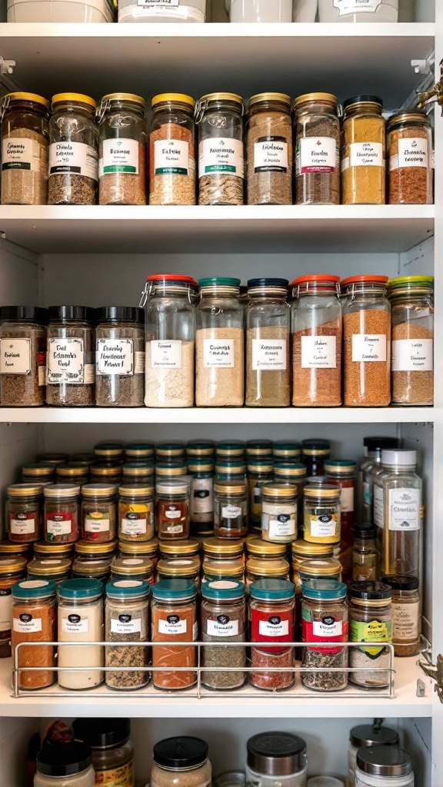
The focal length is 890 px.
The printed label seen at <73, 160> has a depth from the camera of 107.7 cm.
The range from the camera to the round glass jar seen at <367, 341> is 107.9 cm.
The depth of the surface at <20, 182> is 107.7 cm.
